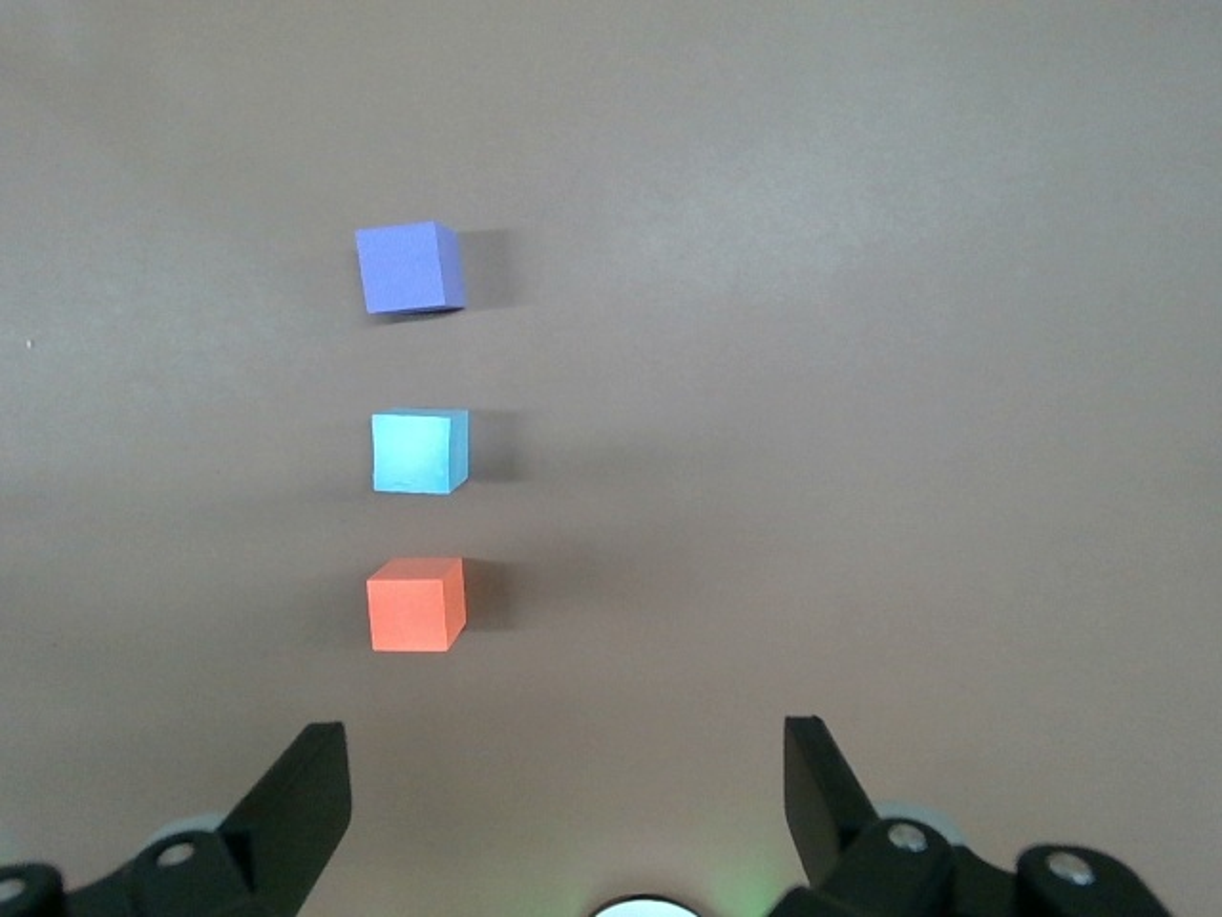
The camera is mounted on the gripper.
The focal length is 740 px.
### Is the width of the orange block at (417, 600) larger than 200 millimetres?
No.

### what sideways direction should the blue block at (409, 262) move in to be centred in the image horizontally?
Right.

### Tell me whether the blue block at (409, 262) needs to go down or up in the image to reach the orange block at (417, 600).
Down.

